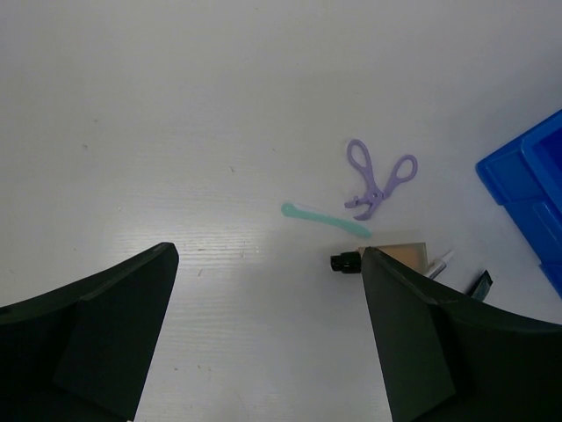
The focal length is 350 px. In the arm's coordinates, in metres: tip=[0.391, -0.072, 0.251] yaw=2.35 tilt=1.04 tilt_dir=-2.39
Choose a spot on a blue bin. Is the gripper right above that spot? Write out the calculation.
Blue bin: pixel (522, 173)
Spot straight below the gripper: (266, 262)
Offset right in the picture ~ 0.252 m
Offset up in the picture ~ 0.089 m
Picture right, in the arm's axes = (cos(yaw), sin(yaw)) = (cos(2.35), sin(2.35)) = (-0.703, 0.711)
Picture up, in the arm's axes = (-sin(yaw), cos(yaw)) = (-0.711, -0.703)
Move = offset right * picture right + offset up * picture up = 0.252 * (-0.703, 0.711) + 0.089 * (-0.711, -0.703) = (-0.240, 0.117) m
Goal = tip + move = (0.391, -0.072) + (-0.240, 0.117) = (0.151, 0.045) m
Distance to move = sqrt((-0.240)**2 + 0.117**2) = 0.267 m
Lined up (within 0.02 m)? 0.267 >= 0.02, so no
